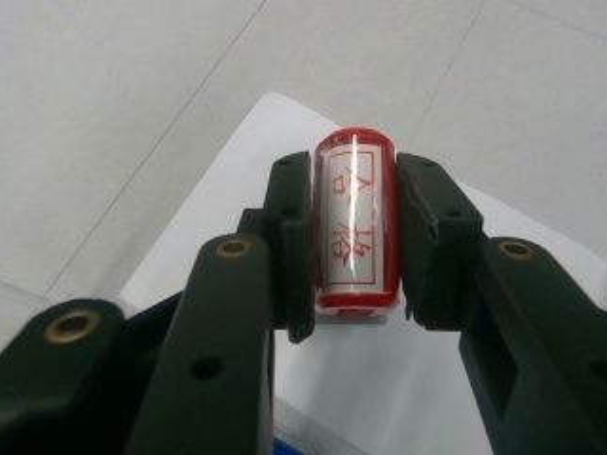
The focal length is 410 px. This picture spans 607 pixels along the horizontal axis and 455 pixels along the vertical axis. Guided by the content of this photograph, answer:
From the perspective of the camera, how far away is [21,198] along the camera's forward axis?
0.17m

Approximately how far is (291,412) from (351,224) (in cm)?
7.2

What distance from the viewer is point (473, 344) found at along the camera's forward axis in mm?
79

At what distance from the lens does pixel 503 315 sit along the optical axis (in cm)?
6.6

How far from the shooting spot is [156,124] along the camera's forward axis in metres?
0.17

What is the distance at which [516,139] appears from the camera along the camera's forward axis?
6.57 inches

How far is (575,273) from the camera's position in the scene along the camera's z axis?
0.15 meters

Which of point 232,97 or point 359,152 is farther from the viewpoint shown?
point 232,97

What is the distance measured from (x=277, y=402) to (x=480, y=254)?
91 mm

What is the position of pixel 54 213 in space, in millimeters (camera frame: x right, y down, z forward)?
(-97, -6, 164)

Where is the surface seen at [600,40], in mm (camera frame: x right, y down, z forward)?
(138, -87, 183)

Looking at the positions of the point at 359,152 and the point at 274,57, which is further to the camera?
the point at 274,57

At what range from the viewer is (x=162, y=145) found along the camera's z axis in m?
0.17

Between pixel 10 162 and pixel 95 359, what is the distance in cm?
15.3

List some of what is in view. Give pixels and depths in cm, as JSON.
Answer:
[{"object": "red cylindrical stamp", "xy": [355, 222], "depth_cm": 10.2}]

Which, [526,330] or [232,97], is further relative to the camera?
[232,97]

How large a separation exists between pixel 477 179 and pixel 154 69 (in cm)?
14.6

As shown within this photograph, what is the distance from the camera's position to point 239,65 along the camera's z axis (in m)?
0.18
